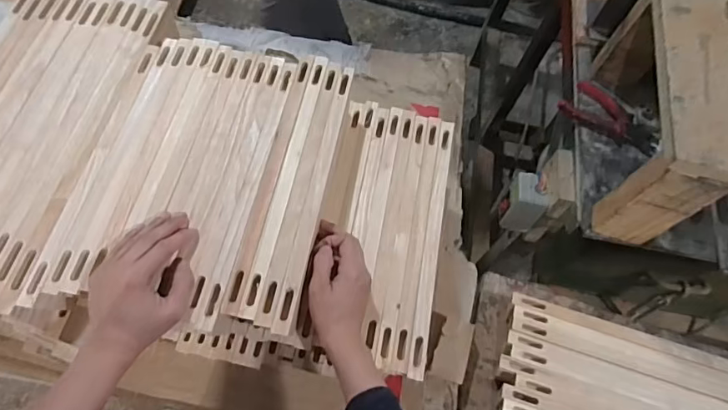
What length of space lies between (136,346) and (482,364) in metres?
0.543

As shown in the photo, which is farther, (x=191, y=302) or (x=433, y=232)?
(x=433, y=232)

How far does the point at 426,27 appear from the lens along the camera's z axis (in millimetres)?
2103

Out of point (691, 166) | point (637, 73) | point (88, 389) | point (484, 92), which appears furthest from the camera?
point (484, 92)

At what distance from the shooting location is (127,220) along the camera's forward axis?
1.843ft

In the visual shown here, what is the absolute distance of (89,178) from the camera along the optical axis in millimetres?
583

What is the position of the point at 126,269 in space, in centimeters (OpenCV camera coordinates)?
(-23.6, 6.4, 48.6)

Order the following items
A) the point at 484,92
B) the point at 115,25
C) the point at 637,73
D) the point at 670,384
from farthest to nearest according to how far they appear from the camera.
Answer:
1. the point at 484,92
2. the point at 637,73
3. the point at 670,384
4. the point at 115,25

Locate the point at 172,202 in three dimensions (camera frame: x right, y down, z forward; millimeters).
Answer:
(-225, -3, 577)

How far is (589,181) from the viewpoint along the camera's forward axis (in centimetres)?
81.1

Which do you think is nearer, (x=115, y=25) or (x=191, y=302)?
(x=191, y=302)

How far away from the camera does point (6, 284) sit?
52.0 centimetres

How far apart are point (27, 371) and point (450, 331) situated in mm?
621

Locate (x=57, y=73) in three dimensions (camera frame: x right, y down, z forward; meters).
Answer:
(-0.412, -0.177, 0.646)

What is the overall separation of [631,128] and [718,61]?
0.205m

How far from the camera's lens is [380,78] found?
0.993 meters

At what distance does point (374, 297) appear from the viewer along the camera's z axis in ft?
2.082

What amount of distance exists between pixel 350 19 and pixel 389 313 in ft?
5.654

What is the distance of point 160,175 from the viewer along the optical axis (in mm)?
592

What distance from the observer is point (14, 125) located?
0.600m

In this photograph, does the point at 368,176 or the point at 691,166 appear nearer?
the point at 691,166

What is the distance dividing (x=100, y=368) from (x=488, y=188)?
1233 mm

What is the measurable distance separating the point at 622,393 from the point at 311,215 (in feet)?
1.736
